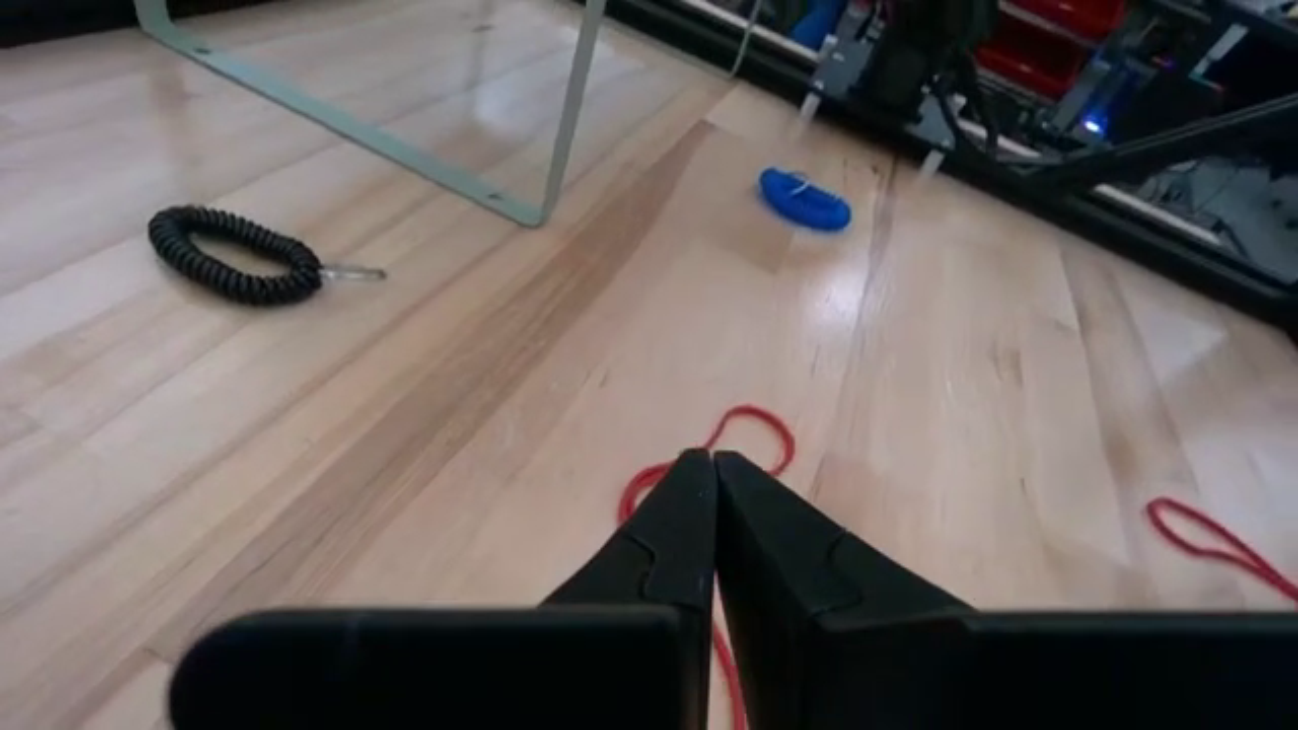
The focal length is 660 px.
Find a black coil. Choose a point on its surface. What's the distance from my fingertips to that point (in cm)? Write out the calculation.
Where the fingertips would meet: pixel (715, 485), depth ≈ 11.0 cm
Black coil: pixel (254, 290), depth ≈ 21.9 cm
Forward = object depth - fingertip depth = 21.9 - 11.0 = 10.9 cm
Right of the fingertips ≈ -14.5 cm
Down from the fingertips ≈ -4.6 cm
Distance = sqrt(forward^2 + right^2 + down^2) = sqrt(10.9^2 + (-14.5)^2 + (-4.6)^2) = 18.7 cm
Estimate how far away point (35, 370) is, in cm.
18.2
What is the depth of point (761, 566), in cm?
7.2
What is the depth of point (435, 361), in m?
0.228
